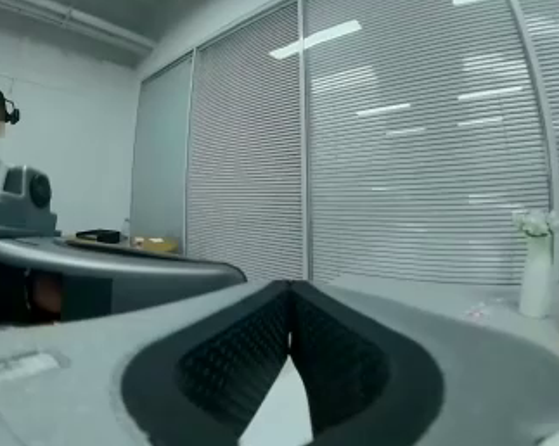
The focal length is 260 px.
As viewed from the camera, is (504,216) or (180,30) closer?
(504,216)

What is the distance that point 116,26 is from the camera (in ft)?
6.457

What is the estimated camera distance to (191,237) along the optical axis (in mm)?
1991

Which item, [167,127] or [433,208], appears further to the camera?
[167,127]

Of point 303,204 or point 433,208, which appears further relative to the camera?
point 303,204

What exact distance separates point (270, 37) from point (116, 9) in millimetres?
2523

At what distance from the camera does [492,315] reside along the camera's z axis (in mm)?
669

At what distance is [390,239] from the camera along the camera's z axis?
3.724 feet

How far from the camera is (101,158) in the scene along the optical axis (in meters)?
2.417

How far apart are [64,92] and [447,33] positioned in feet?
10.883

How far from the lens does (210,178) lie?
180.8 cm

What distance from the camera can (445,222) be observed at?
985 mm

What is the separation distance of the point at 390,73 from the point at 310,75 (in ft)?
1.482

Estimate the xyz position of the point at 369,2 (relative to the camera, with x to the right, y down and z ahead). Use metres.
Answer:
(0.482, -1.127, 0.994)

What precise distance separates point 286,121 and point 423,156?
2.493ft

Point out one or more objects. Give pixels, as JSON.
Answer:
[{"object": "vase", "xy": [532, 265]}]

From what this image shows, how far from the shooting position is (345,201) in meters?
1.243

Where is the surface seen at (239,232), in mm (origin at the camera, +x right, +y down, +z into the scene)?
(-250, 64, 1675)
